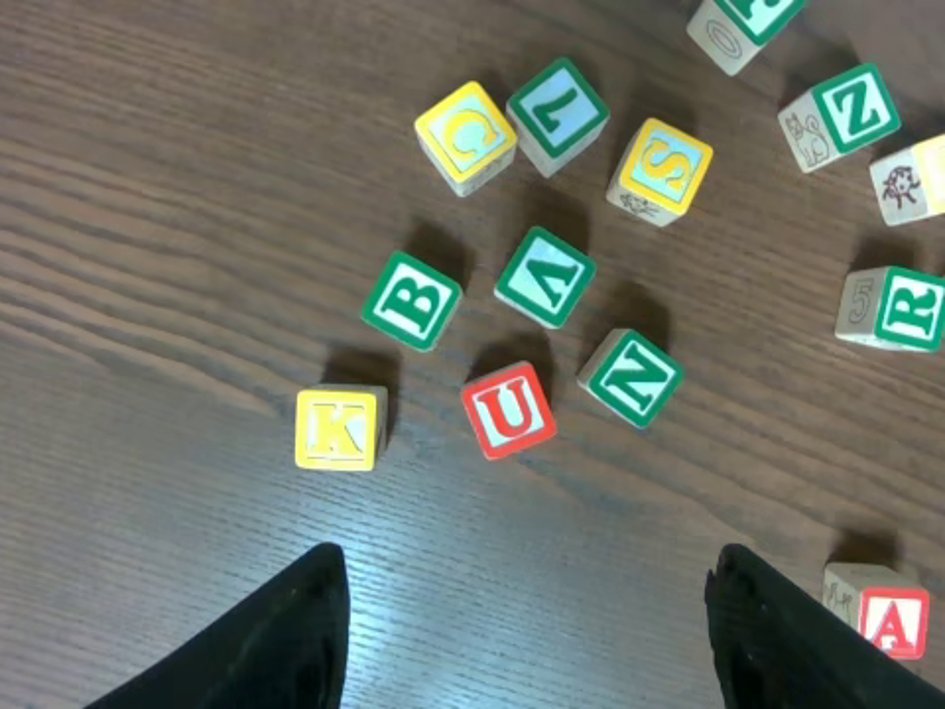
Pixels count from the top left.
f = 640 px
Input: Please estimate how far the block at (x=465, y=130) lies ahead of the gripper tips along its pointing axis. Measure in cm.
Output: Still 19 cm.
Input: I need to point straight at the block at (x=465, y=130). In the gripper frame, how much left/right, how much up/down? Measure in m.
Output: It's 0.02 m to the left and 0.04 m up in the gripper's frame.
